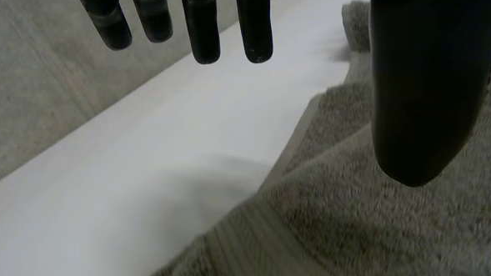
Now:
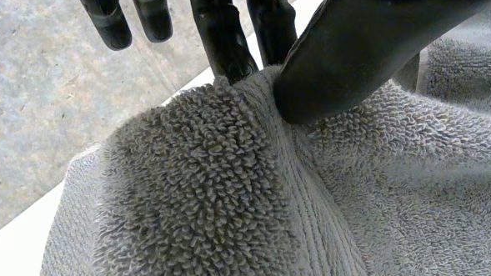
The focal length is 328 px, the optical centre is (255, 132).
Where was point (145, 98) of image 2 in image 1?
[47, 124]
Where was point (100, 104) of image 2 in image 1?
out of view
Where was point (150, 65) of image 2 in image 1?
[56, 77]
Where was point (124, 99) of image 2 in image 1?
[11, 125]
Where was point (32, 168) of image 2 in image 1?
out of view
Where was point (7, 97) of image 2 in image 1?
out of view
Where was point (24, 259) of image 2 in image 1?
out of view
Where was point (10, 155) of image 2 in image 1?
out of view
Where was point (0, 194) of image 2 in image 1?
out of view
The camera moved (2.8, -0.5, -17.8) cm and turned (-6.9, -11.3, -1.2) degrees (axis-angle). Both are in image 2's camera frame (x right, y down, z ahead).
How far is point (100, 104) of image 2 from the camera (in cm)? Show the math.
In image 1: out of view, so can't triangulate
Estimated depth: about 66.4 cm
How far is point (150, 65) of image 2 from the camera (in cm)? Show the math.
In image 1: (56, 77)
Lens distortion: small
Corrected for the turn = (56, 77) rotated by (6.9, 11.3, 1.2) degrees = (134, 39)
Shift in y = 39 - 65 = -26 px
Pixels from centre = 39 - 132 = -93 px
Depth = (focal length * move down - pixels from centre * move ahead) / shift = (328 * (-0.5) - (-93) * (-17.8)) / (-26) = (-164 - 1655.4) / (-26) = -1819.4 / (-26) = 70.0 cm
